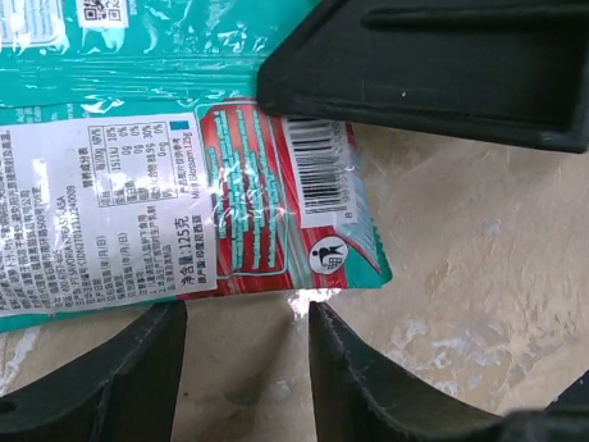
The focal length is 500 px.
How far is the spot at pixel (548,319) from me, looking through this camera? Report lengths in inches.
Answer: 7.8 in from the camera.
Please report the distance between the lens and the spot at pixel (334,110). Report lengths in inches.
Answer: Its depth is about 4.9 in.
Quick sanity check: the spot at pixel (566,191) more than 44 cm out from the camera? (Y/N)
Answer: N
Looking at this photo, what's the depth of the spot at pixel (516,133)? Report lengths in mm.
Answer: Depth: 98 mm.
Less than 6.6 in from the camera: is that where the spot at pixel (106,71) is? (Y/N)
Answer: Y
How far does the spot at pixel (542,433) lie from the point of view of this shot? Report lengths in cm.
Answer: The spot at pixel (542,433) sits about 3.3 cm away.
